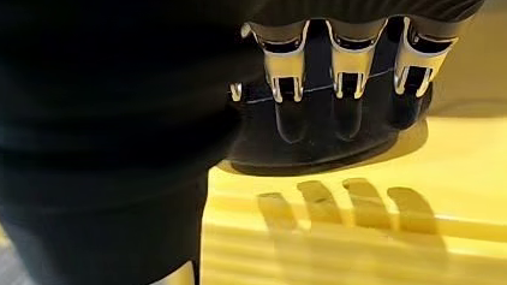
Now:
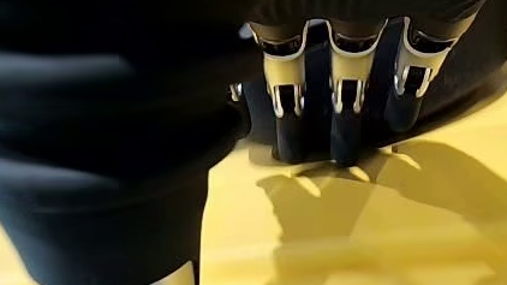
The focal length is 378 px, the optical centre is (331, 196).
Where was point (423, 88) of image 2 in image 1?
on the gripper
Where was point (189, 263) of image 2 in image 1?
on the gripper
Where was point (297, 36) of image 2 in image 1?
on the gripper
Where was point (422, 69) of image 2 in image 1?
on the gripper
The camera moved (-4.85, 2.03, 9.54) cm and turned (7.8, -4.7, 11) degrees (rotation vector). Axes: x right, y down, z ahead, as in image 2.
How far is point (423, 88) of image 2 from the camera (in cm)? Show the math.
Match in image 1: it moves with the camera, so can't triangulate
Estimated depth ≈ 13.9 cm
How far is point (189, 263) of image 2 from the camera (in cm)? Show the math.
Match in image 1: it moves with the camera, so can't triangulate
Estimated depth ≈ 7.3 cm
